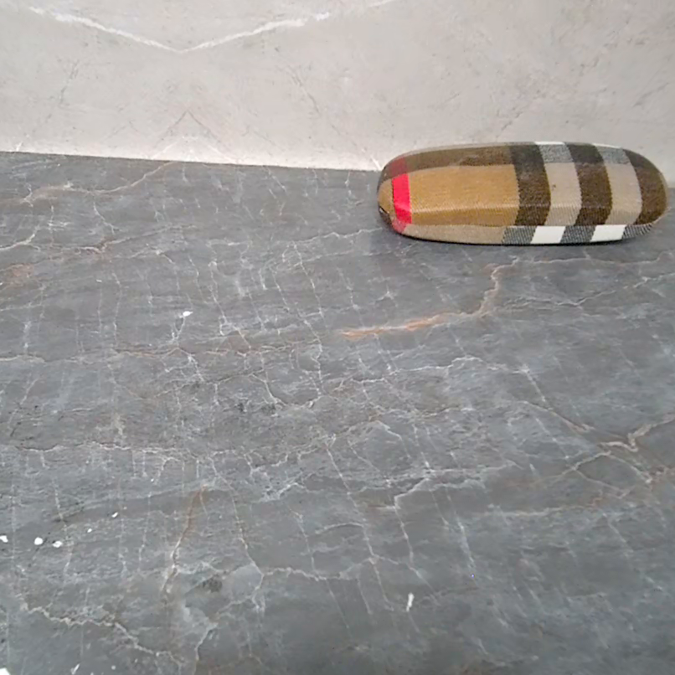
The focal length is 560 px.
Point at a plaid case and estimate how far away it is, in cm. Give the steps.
Location: (521, 193)
Edge pixels: (377, 193), (667, 193)
Apparent span = 667 − 377 = 290 px
Actual span ≈ 16.2 cm
Distance = focal length × actual span / apparent span = 560 × 16.2 / 290 = 31.3 cm
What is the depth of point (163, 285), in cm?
31.4
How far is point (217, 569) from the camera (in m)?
0.204
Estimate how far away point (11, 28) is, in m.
0.394
